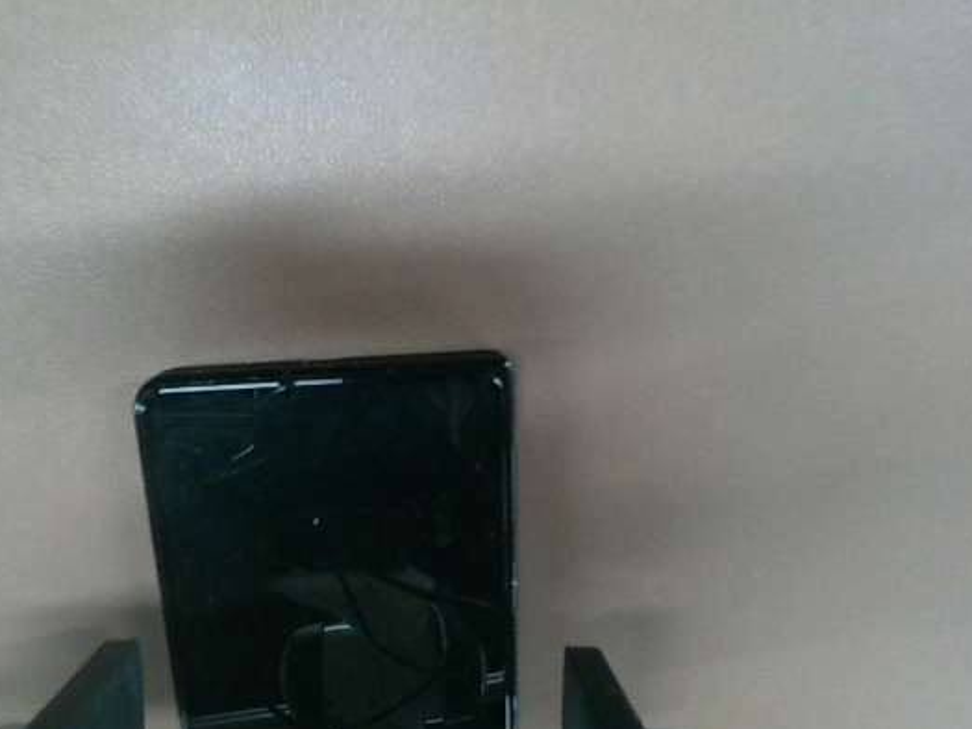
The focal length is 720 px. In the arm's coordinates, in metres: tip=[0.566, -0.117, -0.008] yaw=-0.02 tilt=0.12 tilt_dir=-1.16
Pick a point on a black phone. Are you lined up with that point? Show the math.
Black phone: pixel (330, 531)
Where the gripper would land: (359, 663)
Error right in the picture: about -0.005 m
Error up in the picture: about 0.040 m
Picture right, in the arm's axes = (cos(yaw), sin(yaw)) = (cos(-0.02), sin(-0.02)) = (1.000, -0.020)
Picture up, in the arm's axes = (-sin(yaw), cos(yaw)) = (0.020, 1.000)
Move = error right * picture right + error up * picture up = -0.005 * (1.000, -0.020) + 0.040 * (0.020, 1.000) = (-0.004, 0.040) m
Goal = tip + move = (0.566, -0.117) + (-0.004, 0.040) = (0.562, -0.077) m
Length of the move = sqrt((-0.004)^2 + 0.040^2) = 0.040 m
Lined up (within 0.02 m)? 0.040 >= 0.02, so no
